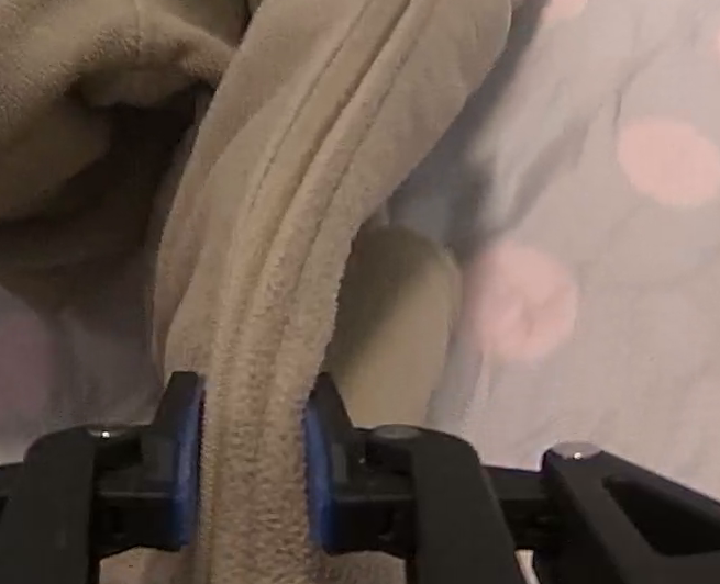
Prompt: Is pixel (488, 253) at a shallower depth than pixel (646, 438)? (Y/N)
Response: N

Prompt: Is pixel (545, 192) at a shallower depth than pixel (88, 378)? (Y/N)
Response: N

Prompt: Is pixel (528, 418) at a shallower depth than pixel (712, 48)? (Y/N)
Response: Y

Prompt: Distance of pixel (458, 405) relative to pixel (488, 253)? Answer in centimeters.
Response: 10.3 centimetres

